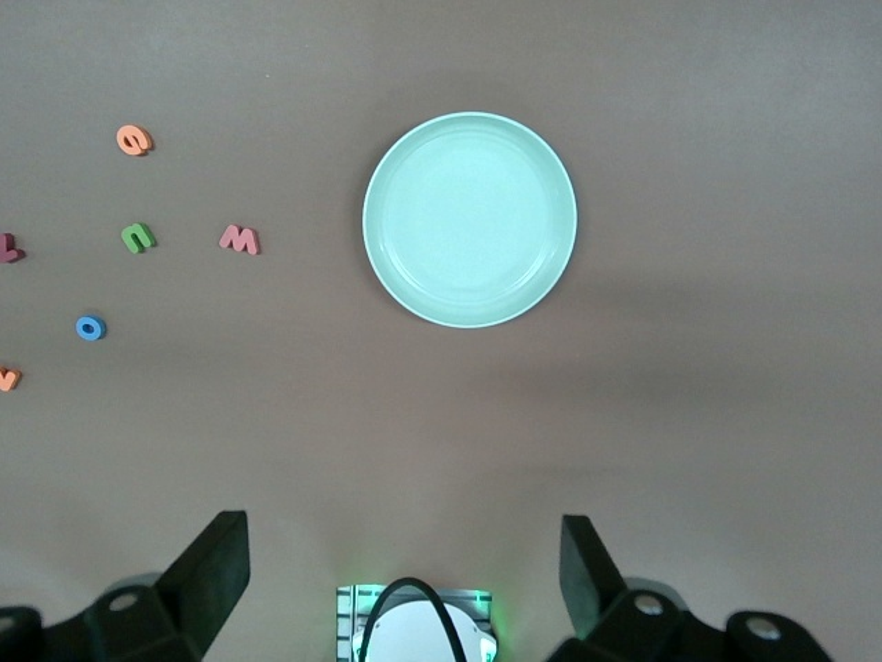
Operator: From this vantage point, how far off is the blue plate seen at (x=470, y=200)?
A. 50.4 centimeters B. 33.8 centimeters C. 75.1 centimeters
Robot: A.
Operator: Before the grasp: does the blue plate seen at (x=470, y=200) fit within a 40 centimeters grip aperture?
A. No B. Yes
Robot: B.
